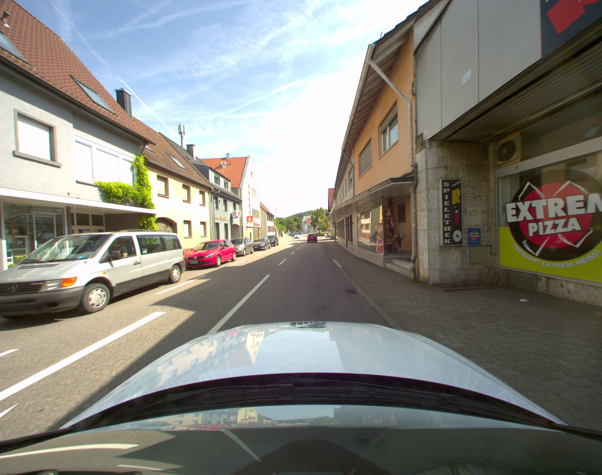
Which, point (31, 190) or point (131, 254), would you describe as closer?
point (131, 254)

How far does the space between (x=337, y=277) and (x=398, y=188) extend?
3643 millimetres

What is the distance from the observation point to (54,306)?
4.47m

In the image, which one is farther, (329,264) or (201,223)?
(201,223)

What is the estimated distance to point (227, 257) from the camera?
44.2ft

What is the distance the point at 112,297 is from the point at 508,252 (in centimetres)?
921

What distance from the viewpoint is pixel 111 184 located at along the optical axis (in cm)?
1036

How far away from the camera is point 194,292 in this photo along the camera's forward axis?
241 inches

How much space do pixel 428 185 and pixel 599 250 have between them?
10.7 ft

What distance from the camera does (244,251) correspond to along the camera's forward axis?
60.2 feet

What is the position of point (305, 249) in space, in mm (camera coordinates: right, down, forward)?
(31, 1361, 22865)

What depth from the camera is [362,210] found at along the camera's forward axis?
43.6ft

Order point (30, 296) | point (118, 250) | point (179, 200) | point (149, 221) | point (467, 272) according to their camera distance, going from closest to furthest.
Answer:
1. point (30, 296)
2. point (118, 250)
3. point (467, 272)
4. point (149, 221)
5. point (179, 200)

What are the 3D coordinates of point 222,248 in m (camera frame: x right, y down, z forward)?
(-4.74, 0.71, 12.89)

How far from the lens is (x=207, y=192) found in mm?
20598

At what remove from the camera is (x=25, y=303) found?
4397 mm

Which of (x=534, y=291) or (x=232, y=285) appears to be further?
(x=232, y=285)

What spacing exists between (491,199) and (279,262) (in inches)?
372

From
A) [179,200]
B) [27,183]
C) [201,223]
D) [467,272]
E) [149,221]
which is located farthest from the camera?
[201,223]

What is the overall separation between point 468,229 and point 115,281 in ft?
30.1

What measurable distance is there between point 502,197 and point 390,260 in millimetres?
4377

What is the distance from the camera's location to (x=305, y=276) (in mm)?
8452

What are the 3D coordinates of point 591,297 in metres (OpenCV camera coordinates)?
(4.62, 0.98, 3.64)
